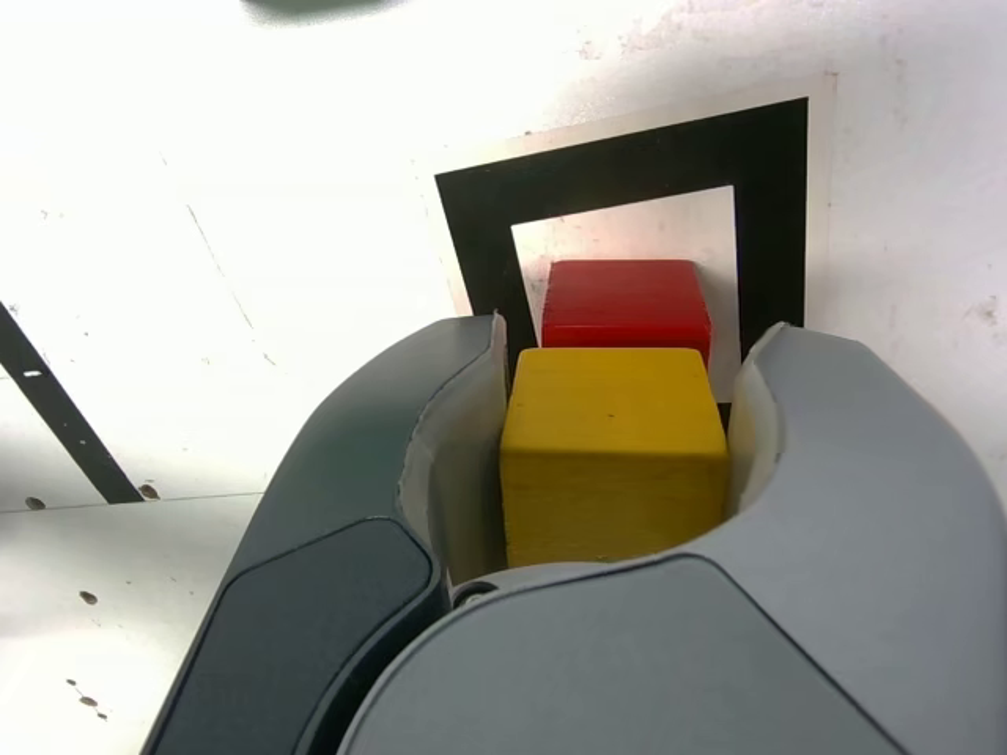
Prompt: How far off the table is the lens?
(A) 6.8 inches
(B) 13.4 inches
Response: A

